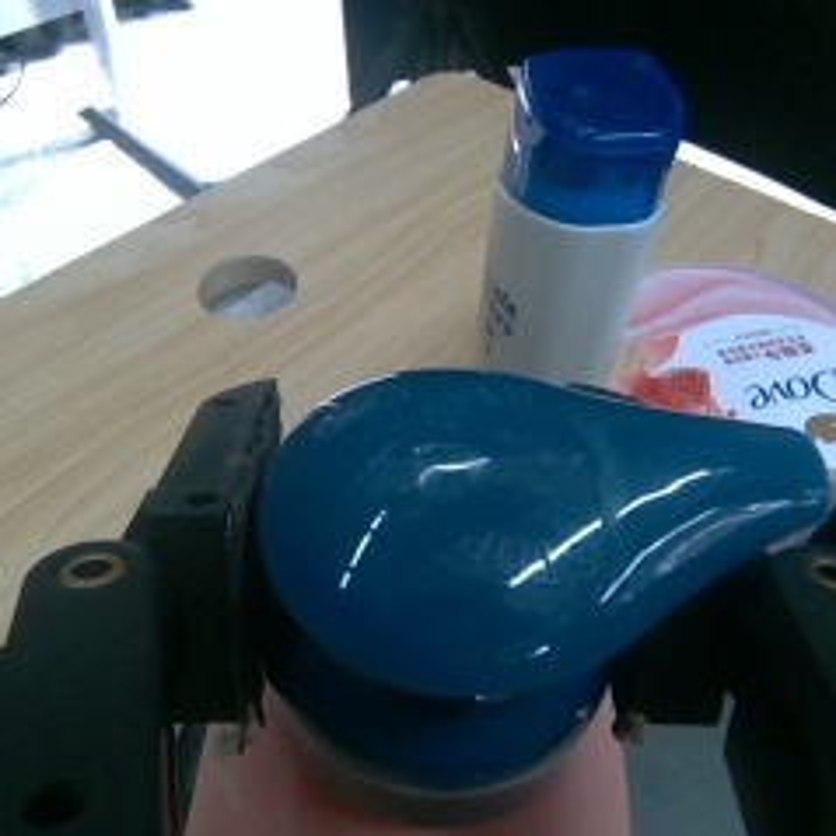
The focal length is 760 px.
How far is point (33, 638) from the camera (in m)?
0.063
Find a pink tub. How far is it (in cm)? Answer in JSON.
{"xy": [767, 372], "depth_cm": 23.4}
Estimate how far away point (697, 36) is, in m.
1.178
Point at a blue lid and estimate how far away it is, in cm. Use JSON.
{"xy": [596, 145], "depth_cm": 15.0}
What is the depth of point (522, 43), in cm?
136.8
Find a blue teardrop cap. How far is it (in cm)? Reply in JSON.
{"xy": [519, 526], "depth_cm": 7.0}
